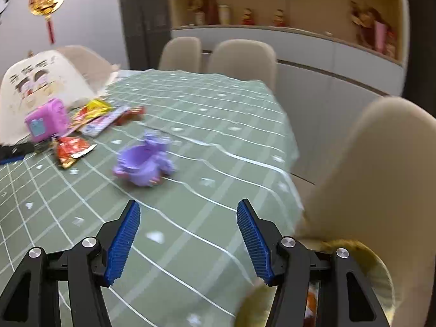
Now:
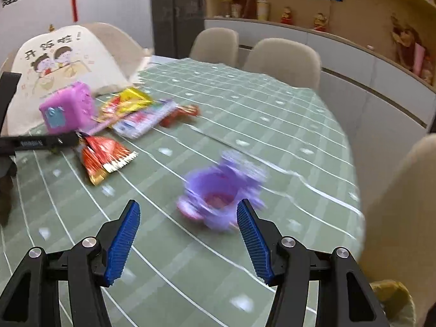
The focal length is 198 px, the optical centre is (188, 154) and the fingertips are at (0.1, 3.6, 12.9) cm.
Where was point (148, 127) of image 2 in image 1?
[104, 126]
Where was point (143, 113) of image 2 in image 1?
[102, 117]
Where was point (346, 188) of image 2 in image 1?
[269, 153]
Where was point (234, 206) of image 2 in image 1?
[148, 164]
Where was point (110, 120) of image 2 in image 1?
[79, 125]
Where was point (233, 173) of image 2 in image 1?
[149, 143]
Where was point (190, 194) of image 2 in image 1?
[120, 161]
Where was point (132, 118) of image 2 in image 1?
[94, 121]
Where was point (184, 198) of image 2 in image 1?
[116, 165]
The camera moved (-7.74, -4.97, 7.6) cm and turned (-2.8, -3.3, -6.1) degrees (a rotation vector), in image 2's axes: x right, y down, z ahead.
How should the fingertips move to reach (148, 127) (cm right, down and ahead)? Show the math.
Same point in image 1: (104, 126)
Lens distortion: too large to triangulate
Estimated depth: about 30.9 cm
Right of the camera: about -6.4 cm
Down from the camera: about -4.4 cm
Offset = (right, down, depth) - fingertips = (-6.4, -4.4, 30.9) - (0.1, 3.6, 12.9) = (-6.5, -8.0, 18.0) cm
Between the fingers? no
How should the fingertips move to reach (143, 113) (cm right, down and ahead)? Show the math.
Same point in image 1: (102, 117)
Lens distortion: too large to triangulate
Estimated depth: about 34.0 cm
Right of the camera: about -8.0 cm
Down from the camera: about -7.3 cm
Offset = (right, down, depth) - fingertips = (-8.0, -7.3, 34.0) - (0.1, 3.6, 12.9) = (-8.1, -10.9, 21.1) cm
Between the fingers? no
